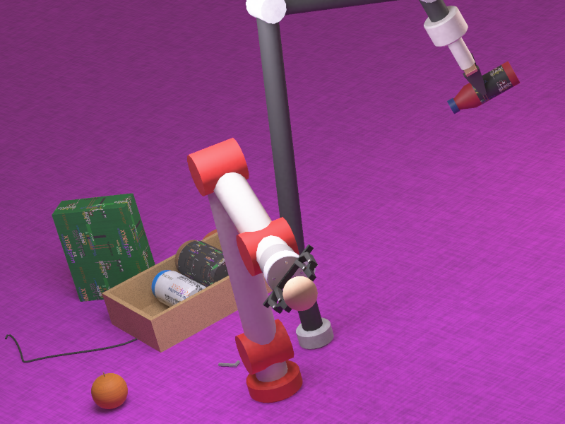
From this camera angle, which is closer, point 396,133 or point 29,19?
point 396,133

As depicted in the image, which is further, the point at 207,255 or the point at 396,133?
the point at 396,133

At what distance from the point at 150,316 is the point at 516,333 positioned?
74.3cm

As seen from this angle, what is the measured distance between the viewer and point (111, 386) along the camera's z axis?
158.92 inches

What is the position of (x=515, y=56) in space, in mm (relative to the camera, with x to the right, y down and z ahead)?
(560, -375, 5107)

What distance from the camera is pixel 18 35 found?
6123 millimetres

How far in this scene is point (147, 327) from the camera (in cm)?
422.0

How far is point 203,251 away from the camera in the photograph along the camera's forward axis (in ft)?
14.225

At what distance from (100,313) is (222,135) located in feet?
2.687

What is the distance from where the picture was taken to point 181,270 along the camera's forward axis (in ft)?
14.370

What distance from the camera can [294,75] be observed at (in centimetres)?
534.1

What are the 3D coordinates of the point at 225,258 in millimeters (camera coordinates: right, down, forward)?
(-103, 85, 3828)

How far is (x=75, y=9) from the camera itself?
244.21 inches

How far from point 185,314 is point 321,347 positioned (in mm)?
314

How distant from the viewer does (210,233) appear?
4.586 m

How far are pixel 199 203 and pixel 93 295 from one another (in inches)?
16.61

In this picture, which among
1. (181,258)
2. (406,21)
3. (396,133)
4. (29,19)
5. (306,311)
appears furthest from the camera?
(29,19)
